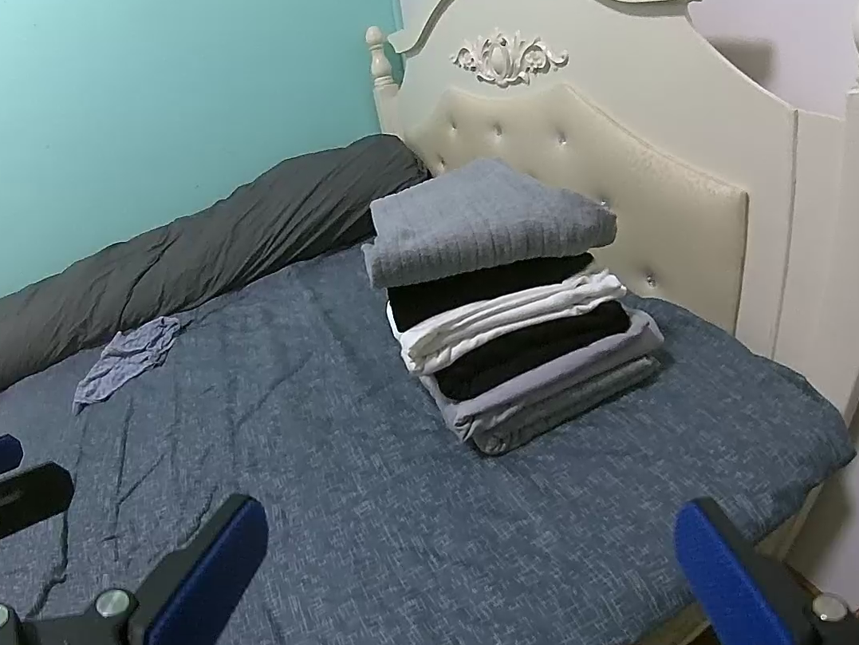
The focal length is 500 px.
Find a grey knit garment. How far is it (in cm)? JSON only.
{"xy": [474, 217], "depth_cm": 47.1}
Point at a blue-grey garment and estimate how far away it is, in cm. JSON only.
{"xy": [134, 350], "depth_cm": 90.8}
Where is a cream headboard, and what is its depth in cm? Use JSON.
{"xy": [554, 59], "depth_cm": 66.8}
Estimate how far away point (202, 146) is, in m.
1.161
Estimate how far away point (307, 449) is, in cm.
61.4
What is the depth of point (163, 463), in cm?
62.3
